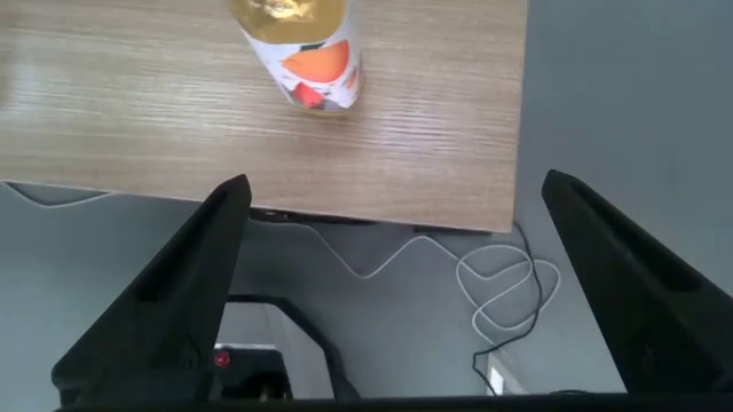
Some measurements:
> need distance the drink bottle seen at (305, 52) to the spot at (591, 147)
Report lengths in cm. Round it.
103 centimeters
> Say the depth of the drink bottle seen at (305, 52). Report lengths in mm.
202 millimeters
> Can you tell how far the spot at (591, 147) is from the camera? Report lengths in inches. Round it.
39 inches
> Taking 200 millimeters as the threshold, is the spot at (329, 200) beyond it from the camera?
yes
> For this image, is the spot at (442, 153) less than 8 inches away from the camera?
no
